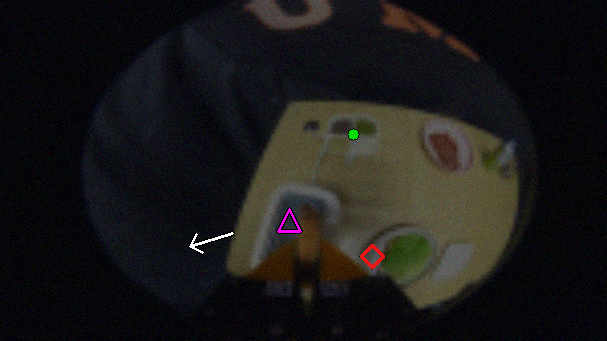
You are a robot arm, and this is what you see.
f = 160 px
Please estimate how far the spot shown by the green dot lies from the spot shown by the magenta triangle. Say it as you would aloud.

Thirteen inches.

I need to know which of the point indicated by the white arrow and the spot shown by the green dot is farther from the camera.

The point indicated by the white arrow.

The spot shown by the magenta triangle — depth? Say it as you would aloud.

Ten inches.

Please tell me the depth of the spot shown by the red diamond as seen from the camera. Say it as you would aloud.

Twelve inches.

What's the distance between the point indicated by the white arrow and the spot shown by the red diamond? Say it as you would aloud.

Thirty-two inches.

